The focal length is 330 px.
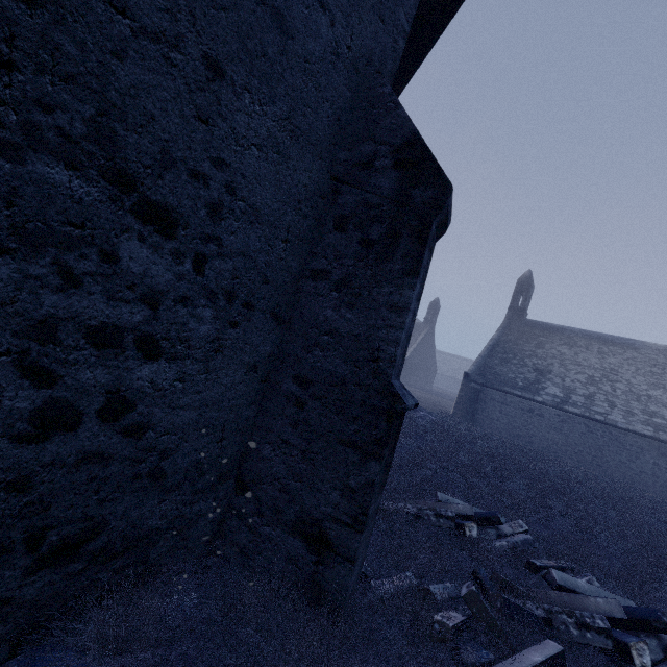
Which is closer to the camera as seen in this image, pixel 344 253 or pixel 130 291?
pixel 130 291

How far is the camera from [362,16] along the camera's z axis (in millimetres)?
2951

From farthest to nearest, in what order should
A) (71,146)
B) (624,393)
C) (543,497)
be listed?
(624,393), (543,497), (71,146)

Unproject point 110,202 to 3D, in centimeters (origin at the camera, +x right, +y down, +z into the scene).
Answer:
(-122, -72, 183)

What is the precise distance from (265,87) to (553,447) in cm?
2361

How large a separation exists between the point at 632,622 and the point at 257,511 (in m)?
4.54

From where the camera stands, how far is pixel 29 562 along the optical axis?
6.33 ft

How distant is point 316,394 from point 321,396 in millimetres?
52

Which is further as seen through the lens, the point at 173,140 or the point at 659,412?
the point at 659,412

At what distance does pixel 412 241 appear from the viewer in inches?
113

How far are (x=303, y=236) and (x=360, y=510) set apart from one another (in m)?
2.41

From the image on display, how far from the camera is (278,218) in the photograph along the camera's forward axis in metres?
2.76

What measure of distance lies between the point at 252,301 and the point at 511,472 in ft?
34.0

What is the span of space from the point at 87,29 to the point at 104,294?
127 cm

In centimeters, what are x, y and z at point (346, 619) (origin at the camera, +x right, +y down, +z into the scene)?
(11, 242, 282)

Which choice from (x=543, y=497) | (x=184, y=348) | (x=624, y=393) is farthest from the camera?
(x=624, y=393)

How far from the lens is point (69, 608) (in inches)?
85.5

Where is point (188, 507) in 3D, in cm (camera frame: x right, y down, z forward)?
(-119, 142, 273)

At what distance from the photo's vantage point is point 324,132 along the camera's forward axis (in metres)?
2.93

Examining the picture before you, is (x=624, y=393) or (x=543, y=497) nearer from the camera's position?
(x=543, y=497)

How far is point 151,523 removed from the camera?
98.5 inches

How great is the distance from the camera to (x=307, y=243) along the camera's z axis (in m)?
3.09

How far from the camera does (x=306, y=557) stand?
2.85m
